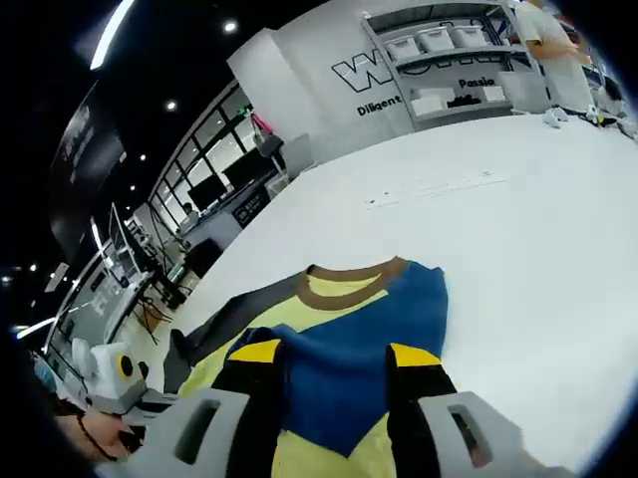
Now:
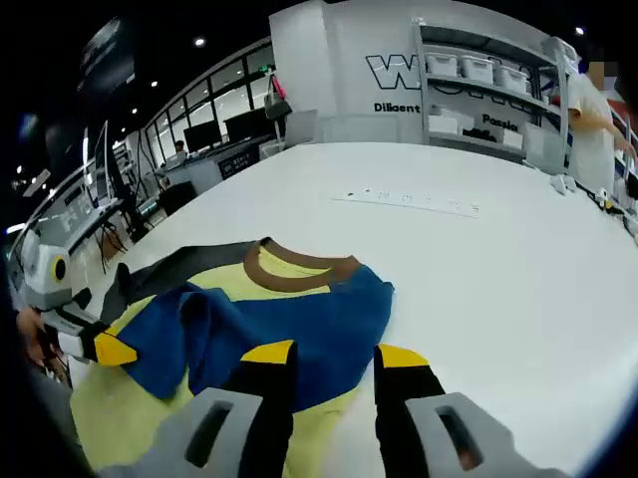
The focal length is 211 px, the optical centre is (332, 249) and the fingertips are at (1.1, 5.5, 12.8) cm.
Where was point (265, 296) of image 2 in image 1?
[328, 317]
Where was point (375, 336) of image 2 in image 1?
[439, 323]
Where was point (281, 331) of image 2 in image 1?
[354, 343]
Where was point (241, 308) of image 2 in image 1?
[309, 335]
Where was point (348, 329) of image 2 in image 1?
[415, 321]
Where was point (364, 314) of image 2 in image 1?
[423, 305]
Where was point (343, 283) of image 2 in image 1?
[395, 283]
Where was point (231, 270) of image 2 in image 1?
[287, 304]
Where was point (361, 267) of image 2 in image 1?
[407, 263]
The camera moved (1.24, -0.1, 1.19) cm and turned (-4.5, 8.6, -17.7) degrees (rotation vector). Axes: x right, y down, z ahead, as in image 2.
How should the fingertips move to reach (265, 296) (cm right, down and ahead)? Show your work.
Match in image 1: (328, 317)
Lens distortion: too large to triangulate
Depth ≈ 19.3 cm
Right of the camera ≈ -6.4 cm
Down from the camera ≈ 4.5 cm
From the fingertips = (right, down, depth) - fingertips = (-6.4, 4.5, 19.3) - (1.1, 5.5, 12.8) = (-7.5, -1.0, 6.5) cm
Is that point where the fingertips would close? no
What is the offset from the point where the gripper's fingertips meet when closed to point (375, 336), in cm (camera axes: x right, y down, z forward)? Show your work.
Match in image 1: (439, 323)
Lens distortion: too large to triangulate
Depth ≈ 14.5 cm
Right of the camera ≈ 3.2 cm
Down from the camera ≈ 6.4 cm
From the fingertips = (right, down, depth) - fingertips = (3.2, 6.4, 14.5) - (1.1, 5.5, 12.8) = (2.1, 0.9, 1.7) cm
Is that point where the fingertips would close? no
